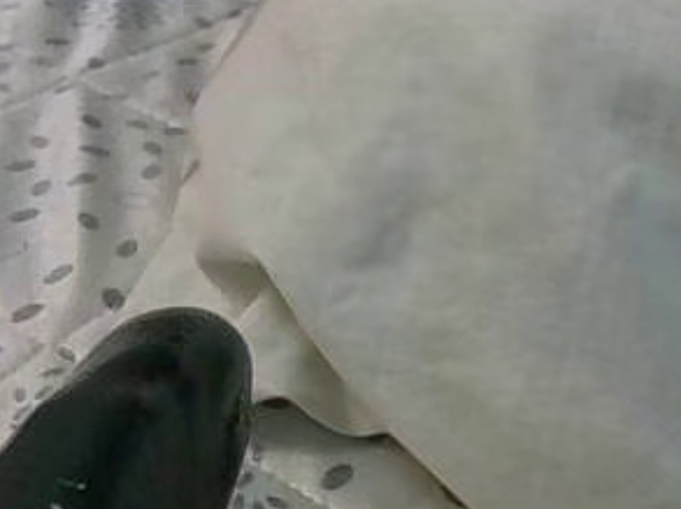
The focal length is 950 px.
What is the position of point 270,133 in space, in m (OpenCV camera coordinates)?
(-0.014, -0.025, 0.207)

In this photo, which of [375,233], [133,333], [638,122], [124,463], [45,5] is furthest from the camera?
[45,5]

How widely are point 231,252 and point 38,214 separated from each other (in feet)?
0.33

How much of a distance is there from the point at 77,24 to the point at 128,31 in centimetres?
2.0

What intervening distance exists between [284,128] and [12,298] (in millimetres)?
107

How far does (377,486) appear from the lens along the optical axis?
0.22 metres

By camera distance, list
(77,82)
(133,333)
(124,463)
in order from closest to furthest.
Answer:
(124,463) < (133,333) < (77,82)

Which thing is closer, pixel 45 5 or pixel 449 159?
pixel 449 159

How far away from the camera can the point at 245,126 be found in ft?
0.70

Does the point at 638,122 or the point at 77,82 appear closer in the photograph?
the point at 638,122

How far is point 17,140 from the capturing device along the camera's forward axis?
1.101ft

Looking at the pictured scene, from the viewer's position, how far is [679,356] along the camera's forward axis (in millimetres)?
181

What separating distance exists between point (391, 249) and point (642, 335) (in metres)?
0.06

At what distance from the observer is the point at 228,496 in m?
0.10

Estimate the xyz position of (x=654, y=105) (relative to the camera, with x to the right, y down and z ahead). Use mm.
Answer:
(59, -28, 173)

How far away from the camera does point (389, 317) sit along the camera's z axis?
212 millimetres

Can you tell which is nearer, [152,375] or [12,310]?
[152,375]

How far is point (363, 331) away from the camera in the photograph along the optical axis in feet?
0.70

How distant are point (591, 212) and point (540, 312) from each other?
24mm

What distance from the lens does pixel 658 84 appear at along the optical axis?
6.81 inches

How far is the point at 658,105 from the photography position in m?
0.17

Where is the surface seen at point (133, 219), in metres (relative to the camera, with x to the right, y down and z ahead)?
(-0.061, -0.010, 0.302)
